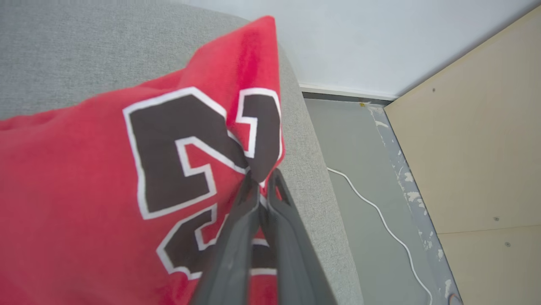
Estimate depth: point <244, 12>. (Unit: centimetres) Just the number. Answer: 41.5
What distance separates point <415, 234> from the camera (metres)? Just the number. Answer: 0.766
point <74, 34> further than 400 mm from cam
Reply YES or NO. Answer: NO.
